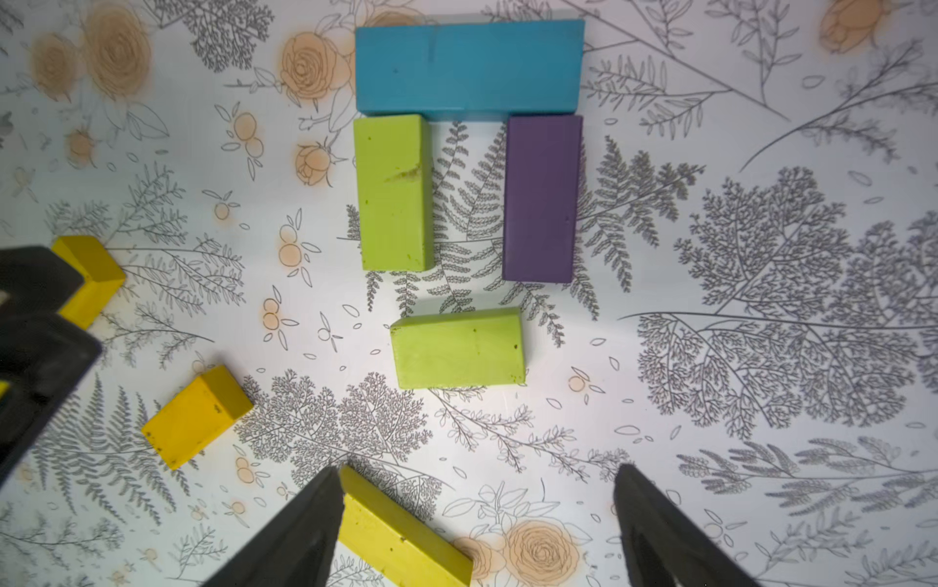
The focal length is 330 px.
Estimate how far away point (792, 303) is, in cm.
13.6
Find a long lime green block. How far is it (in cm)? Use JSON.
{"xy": [394, 195], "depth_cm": 13.9}
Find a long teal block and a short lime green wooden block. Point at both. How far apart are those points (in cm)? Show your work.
Long teal block: pixel (470, 68), depth ≈ 12.6 cm
Short lime green wooden block: pixel (459, 350), depth ≈ 14.7 cm
Offset across the image ≈ 10.4 cm
Depth offset = 14.7 − 12.6 = 2.1 cm
Total distance = √(offset across the image² + depth offset²) = √(10.4² + 2.1²) = 10.6 cm
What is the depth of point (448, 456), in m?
0.174
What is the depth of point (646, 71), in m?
0.130
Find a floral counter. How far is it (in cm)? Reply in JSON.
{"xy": [762, 380], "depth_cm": 14.3}
